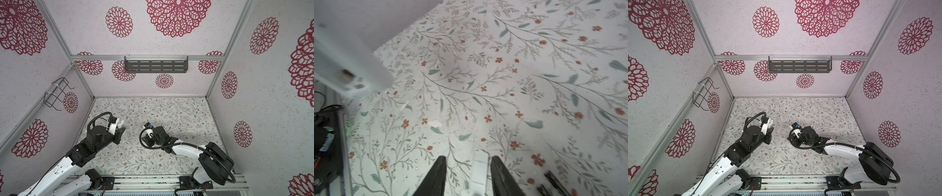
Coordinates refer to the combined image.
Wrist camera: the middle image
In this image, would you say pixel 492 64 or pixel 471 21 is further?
pixel 471 21

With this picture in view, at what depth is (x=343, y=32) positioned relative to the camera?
0.080 meters

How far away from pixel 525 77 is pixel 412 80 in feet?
0.906

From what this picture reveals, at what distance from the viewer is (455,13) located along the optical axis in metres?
0.414

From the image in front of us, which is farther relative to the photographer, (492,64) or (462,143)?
(492,64)

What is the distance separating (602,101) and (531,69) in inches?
4.62

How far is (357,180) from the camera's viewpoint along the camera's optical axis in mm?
224

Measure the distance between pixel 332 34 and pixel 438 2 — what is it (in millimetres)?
610

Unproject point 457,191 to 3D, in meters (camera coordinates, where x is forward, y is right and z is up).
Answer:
(0.182, -0.021, -0.133)

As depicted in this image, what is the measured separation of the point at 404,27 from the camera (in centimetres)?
51.1

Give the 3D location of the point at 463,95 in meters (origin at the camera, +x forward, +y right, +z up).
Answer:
(0.255, -0.017, 0.006)

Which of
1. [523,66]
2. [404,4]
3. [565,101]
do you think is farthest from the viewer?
[404,4]

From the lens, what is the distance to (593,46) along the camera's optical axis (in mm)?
238

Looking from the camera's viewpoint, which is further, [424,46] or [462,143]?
[424,46]

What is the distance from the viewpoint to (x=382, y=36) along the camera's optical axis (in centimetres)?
47.9

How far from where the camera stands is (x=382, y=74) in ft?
0.368

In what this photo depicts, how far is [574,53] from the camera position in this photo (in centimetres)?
24.0

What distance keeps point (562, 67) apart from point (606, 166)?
158mm

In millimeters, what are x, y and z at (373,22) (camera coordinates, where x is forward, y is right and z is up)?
(438, -375, 271)

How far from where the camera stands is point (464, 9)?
41.3cm

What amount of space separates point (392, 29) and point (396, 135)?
0.460m

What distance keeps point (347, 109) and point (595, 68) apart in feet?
1.910

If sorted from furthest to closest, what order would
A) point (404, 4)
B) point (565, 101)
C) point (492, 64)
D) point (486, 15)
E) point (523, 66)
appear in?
point (404, 4) > point (486, 15) > point (492, 64) > point (523, 66) > point (565, 101)
